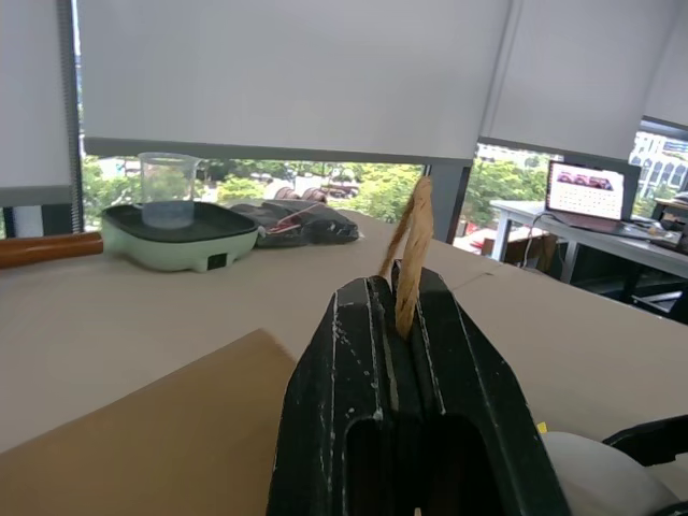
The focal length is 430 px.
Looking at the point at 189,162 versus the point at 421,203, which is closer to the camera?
the point at 421,203

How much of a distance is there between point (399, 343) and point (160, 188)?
54.8 centimetres

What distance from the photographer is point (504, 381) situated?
0.200 feet

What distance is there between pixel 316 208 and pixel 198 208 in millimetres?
189

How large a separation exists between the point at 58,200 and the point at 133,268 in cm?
29.0

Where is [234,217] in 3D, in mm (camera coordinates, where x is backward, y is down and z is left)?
(-611, -58, 162)

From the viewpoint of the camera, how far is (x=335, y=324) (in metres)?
0.068

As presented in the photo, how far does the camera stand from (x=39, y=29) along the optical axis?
0.600m

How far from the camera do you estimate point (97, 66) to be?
0.694 meters

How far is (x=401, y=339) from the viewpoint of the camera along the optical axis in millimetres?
69

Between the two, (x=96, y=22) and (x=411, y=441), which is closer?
(x=411, y=441)

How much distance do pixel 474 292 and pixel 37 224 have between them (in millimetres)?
717

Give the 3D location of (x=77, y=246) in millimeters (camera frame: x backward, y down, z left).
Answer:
(-486, -13, 313)

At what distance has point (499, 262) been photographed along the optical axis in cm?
74.0

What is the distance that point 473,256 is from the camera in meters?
0.759

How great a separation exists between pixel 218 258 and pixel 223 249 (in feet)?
0.040

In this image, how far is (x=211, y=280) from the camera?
19.70 inches

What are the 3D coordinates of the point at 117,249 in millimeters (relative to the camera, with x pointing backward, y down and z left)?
(-505, -9, 277)

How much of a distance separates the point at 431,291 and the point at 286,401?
31 mm

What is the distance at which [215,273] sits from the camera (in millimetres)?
521

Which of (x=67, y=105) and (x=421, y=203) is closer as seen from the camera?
(x=421, y=203)
